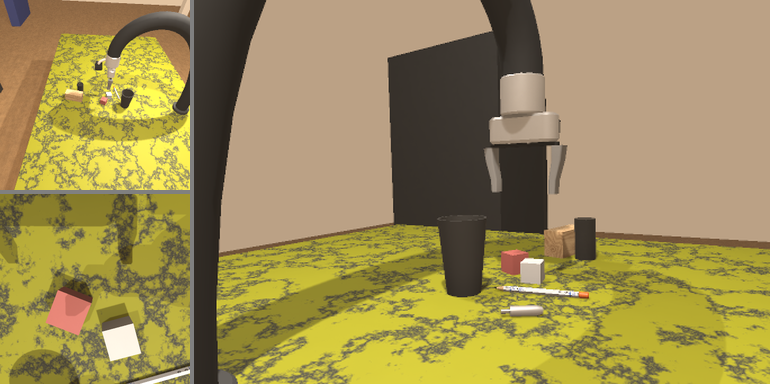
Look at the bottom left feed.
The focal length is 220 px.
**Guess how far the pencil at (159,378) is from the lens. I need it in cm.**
Estimated at 23 cm.

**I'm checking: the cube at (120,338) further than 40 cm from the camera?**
Nope.

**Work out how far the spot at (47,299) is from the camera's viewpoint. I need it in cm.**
The depth is 23 cm.

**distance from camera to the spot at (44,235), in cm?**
Looks like 23 cm.

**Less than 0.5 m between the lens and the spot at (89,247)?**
Yep.

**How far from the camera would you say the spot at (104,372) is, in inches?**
I'd say 9 in.

